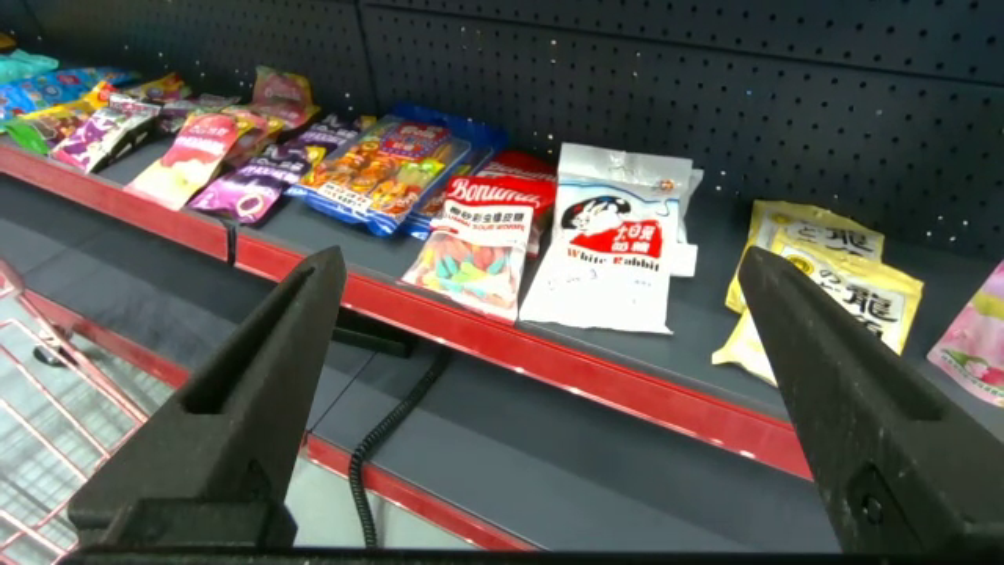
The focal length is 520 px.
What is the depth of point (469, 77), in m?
0.681
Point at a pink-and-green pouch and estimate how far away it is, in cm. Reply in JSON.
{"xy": [967, 353], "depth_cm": 42.8}
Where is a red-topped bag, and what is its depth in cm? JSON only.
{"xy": [468, 264], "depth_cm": 52.6}
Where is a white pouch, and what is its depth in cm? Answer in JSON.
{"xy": [618, 250], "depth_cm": 50.5}
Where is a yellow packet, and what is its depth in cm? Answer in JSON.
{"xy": [876, 291], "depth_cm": 48.7}
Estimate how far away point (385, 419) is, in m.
0.863
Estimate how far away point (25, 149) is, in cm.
74.2
